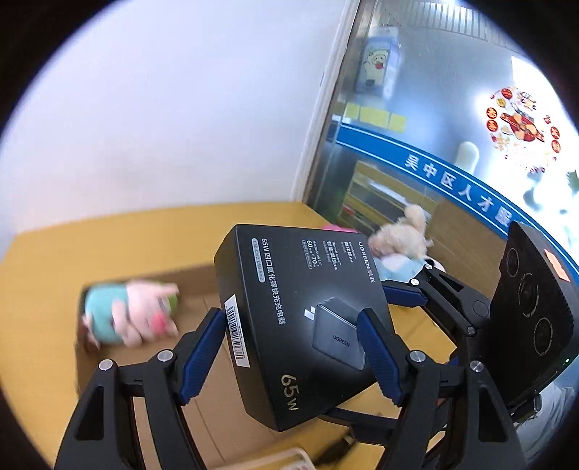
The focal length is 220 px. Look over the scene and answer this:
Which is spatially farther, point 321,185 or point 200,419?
point 321,185

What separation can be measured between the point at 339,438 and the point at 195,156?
0.894m

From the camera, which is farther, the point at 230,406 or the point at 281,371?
the point at 230,406

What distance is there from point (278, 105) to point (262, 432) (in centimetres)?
99.0

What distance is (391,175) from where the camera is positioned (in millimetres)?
779

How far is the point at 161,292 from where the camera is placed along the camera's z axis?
13.02 inches

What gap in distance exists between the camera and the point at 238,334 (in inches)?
4.02

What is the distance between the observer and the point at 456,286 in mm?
143

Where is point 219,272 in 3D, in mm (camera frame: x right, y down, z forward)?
(-42, 13, 127)

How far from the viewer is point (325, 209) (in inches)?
43.34

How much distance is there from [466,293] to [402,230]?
51.0 centimetres

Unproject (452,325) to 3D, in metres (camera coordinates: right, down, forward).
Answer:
(0.111, 0.052, 0.116)

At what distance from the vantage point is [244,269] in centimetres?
10.5

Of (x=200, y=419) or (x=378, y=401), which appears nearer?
(x=200, y=419)

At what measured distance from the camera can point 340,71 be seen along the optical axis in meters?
0.757

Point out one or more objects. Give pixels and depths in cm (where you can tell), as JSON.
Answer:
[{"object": "yellow table", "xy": [47, 275]}, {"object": "open cardboard box", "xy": [203, 289], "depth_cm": 45.3}, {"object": "beige plush dog", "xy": [402, 239], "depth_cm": 59.5}]

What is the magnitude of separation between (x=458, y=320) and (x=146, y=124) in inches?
33.52

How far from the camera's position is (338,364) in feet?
0.339
